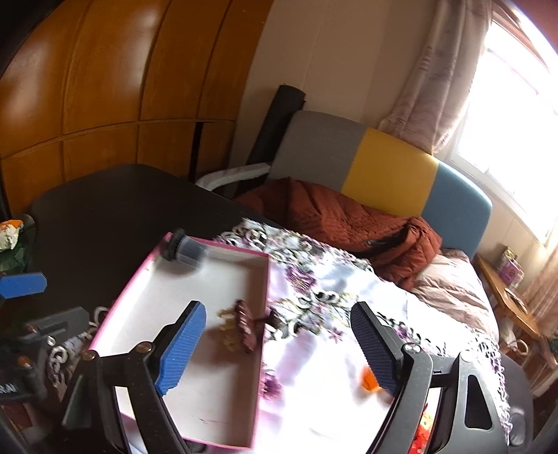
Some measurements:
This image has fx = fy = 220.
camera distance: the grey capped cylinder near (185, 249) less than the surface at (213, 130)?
yes

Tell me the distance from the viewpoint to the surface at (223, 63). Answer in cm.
~91.7 cm

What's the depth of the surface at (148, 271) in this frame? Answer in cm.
~28.3 cm

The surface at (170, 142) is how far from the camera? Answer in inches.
~37.4 in

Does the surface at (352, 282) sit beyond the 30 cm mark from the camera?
yes

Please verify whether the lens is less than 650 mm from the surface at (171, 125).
no

